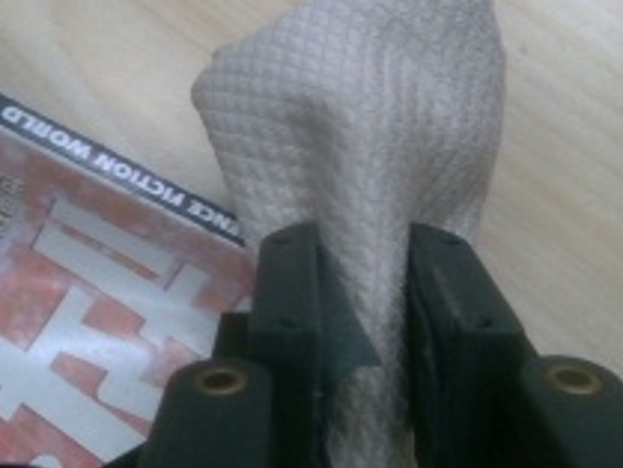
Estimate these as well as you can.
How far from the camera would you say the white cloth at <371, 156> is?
Approximately 9.1 centimetres

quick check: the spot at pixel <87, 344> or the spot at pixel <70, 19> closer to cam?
The spot at pixel <87, 344>

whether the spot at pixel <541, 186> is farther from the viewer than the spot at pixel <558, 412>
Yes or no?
Yes

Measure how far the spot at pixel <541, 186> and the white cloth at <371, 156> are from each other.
Approximately 7.4 centimetres

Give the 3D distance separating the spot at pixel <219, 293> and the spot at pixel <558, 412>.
Approximately 7.0 centimetres

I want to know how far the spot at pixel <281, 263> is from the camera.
Approximately 8.6 centimetres

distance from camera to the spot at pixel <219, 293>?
Approximately 11.9 centimetres

